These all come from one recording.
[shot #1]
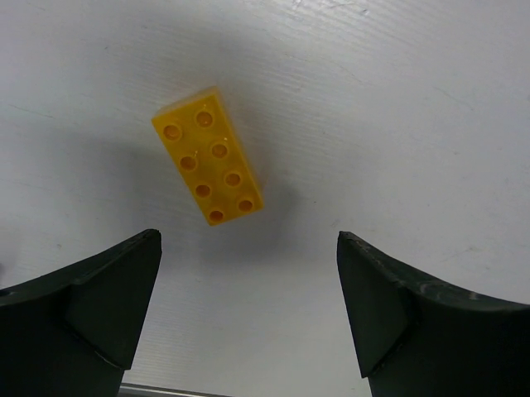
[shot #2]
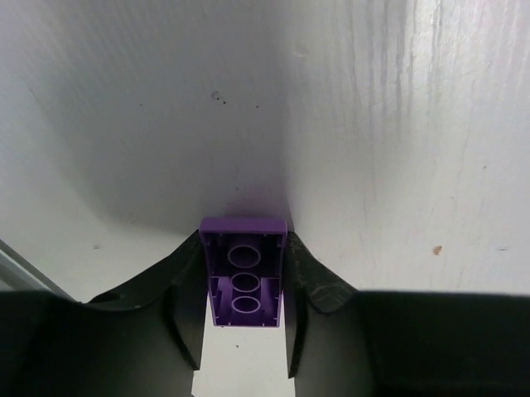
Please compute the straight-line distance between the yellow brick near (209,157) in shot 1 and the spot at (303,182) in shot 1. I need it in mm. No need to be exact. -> approx. 59 mm
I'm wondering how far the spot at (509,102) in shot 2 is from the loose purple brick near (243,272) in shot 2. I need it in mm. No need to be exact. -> approx. 111 mm
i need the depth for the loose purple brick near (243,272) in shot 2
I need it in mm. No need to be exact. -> approx. 136 mm
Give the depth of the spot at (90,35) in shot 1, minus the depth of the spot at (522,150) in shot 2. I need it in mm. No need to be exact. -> 30 mm
